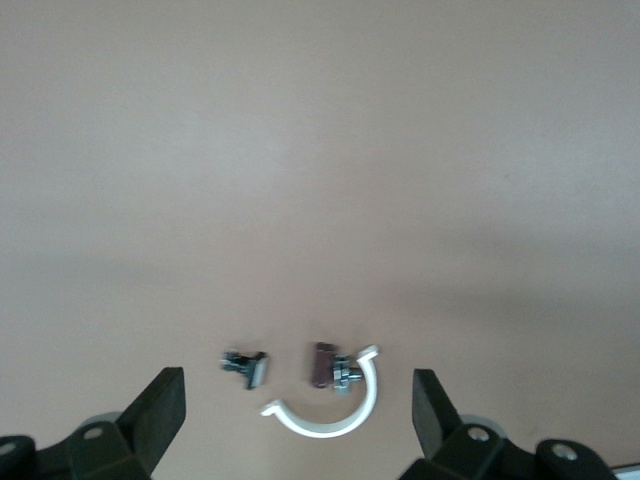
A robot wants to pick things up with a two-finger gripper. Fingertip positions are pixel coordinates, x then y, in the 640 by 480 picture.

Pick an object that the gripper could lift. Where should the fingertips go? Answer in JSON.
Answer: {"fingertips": [[217, 361], [273, 367]]}

